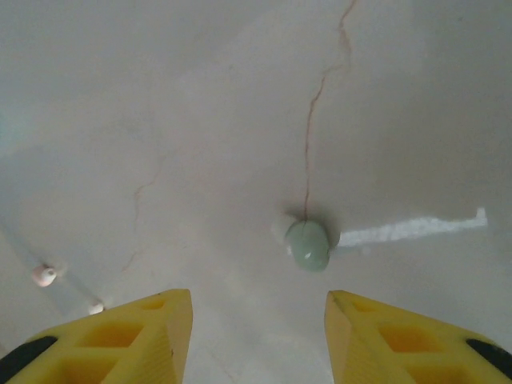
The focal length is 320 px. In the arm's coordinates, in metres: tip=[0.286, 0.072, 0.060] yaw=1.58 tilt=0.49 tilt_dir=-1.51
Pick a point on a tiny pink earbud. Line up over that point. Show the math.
Tiny pink earbud: pixel (44, 274)
Where the gripper would land: (304, 237)
Gap right in the picture ≈ -0.254 m
Gap up in the picture ≈ -0.137 m
Picture right, in the arm's axes = (cos(yaw), sin(yaw)) = (cos(1.58), sin(1.58)) = (-0.009, 1.000)
Picture up, in the arm's axes = (-sin(yaw), cos(yaw)) = (-1.000, -0.009)
Move = gap right × picture right + gap up × picture up = -0.254 × (-0.009, 1.000) + (-0.137) × (-1.000, -0.009) = (0.139, -0.253) m
Goal = tip + move = (0.286, 0.072) + (0.139, -0.253) = (0.425, -0.181) m
Length of the move = √(0.139² + (-0.253)²) = 0.289 m
Lined up to begin with (within 0.02 m)? 0.289 ≥ 0.02, so no
